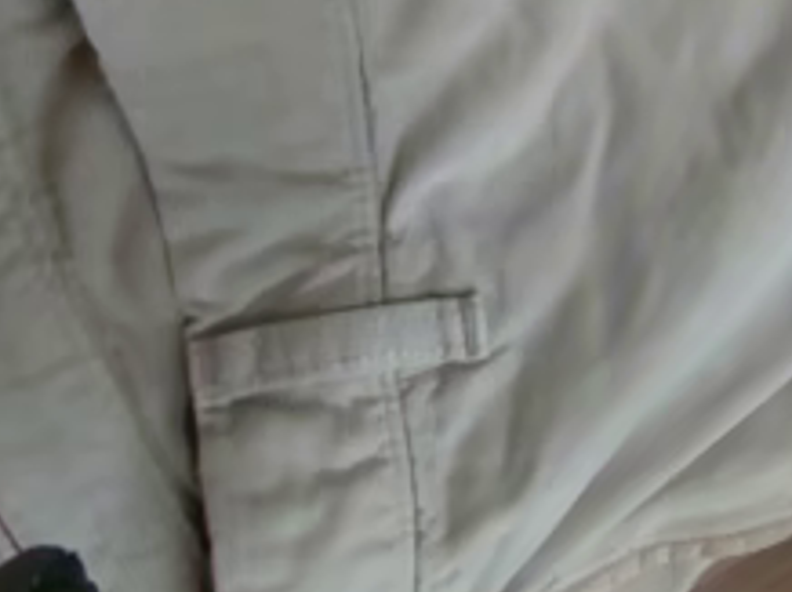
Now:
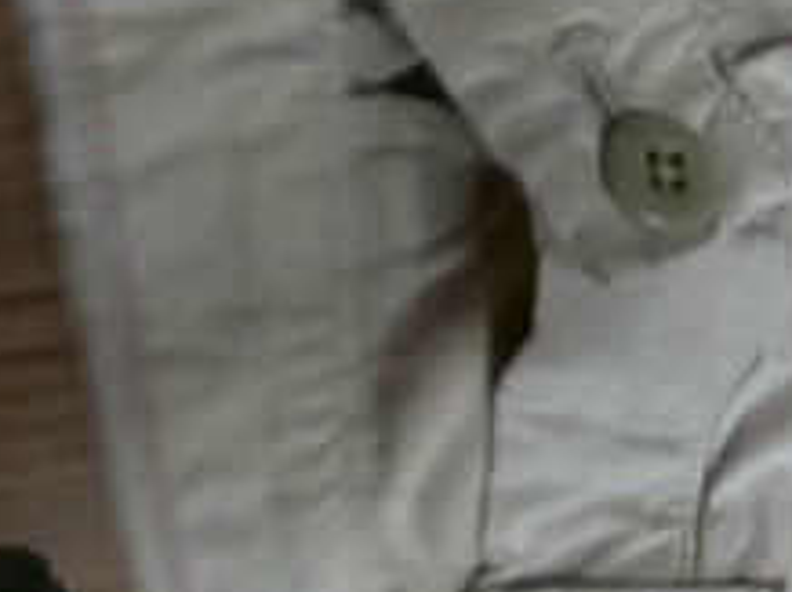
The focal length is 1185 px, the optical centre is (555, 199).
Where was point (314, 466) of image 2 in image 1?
out of view
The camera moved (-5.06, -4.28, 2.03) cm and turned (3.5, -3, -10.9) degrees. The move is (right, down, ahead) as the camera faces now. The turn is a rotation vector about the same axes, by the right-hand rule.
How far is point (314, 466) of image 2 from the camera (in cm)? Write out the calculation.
Match in image 1: out of view, so can't triangulate
Estimated depth ≈ 19.7 cm
